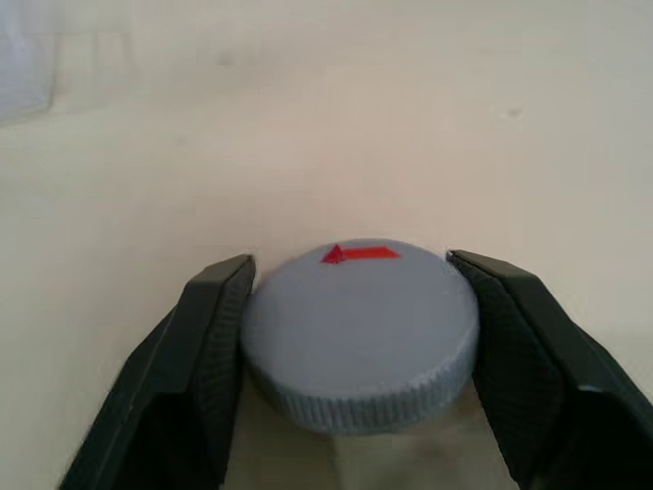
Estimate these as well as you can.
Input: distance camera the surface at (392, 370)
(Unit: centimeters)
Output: Depth: 6.9 centimeters.
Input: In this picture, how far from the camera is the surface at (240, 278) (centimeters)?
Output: I'd say 8.7 centimeters.
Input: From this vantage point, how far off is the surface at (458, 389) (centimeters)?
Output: That's 7.4 centimeters.
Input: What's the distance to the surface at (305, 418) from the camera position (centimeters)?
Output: That's 6.9 centimeters.
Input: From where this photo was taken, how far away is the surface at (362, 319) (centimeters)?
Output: The depth is 7.8 centimeters.
